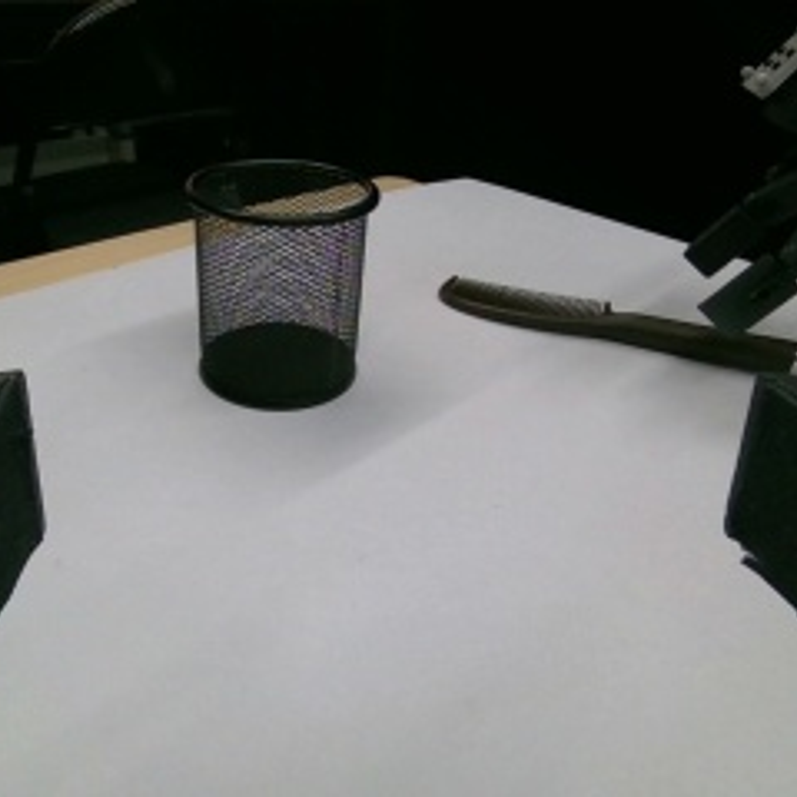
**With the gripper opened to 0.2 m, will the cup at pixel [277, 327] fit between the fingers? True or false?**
true

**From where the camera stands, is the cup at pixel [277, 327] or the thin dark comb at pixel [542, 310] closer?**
the cup

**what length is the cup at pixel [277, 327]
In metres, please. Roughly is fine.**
roughly 0.13 m

